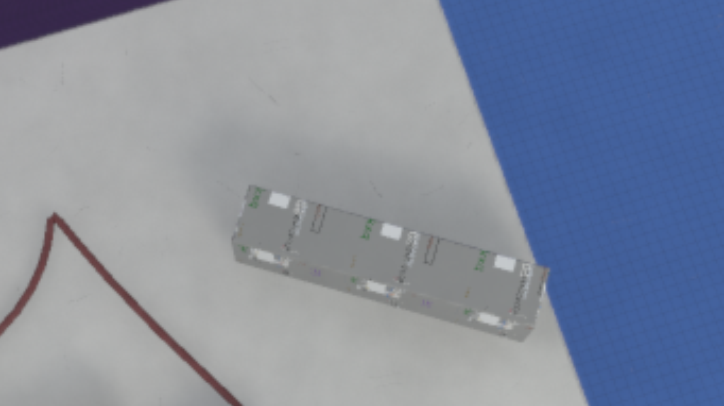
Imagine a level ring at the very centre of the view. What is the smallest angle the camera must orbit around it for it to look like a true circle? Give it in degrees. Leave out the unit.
18
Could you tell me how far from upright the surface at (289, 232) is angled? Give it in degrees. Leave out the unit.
90
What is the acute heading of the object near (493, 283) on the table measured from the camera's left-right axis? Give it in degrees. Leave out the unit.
16
